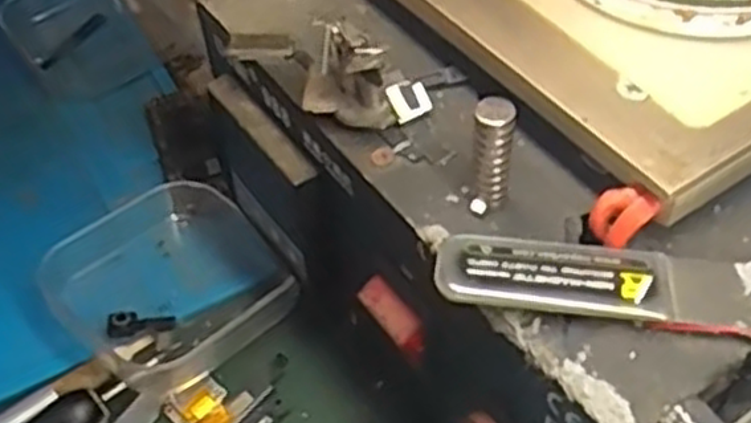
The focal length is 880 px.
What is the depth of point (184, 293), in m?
0.263
